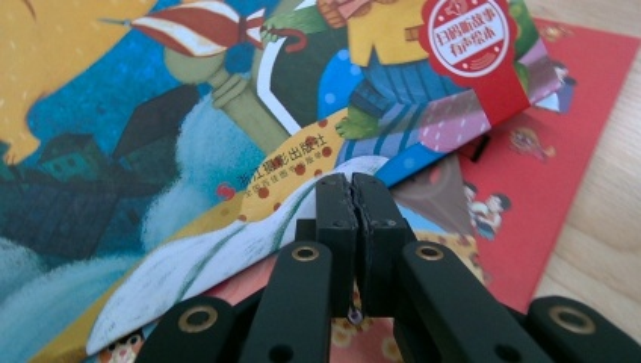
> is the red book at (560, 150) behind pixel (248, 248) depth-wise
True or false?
true
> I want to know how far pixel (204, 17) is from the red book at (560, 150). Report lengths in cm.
13.9cm
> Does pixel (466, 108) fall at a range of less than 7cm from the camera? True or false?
false
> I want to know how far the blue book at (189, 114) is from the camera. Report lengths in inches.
4.2in
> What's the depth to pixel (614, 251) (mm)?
115mm
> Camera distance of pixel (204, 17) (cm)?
10.8cm
